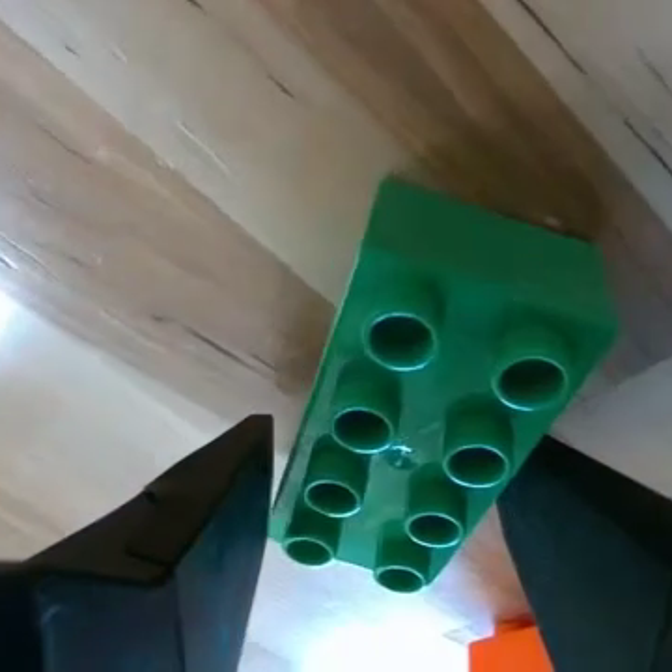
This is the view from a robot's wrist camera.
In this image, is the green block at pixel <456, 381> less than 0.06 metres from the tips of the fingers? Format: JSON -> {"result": true}
